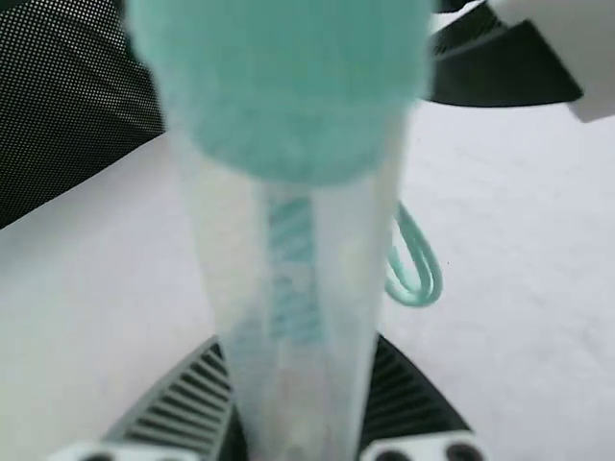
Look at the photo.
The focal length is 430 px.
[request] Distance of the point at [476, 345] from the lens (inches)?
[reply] 9.3 in
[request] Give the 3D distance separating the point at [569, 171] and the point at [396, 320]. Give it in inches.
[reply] 6.3 in
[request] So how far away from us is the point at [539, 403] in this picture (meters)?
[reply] 0.210 m
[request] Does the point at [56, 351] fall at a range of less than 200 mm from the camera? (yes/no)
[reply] No
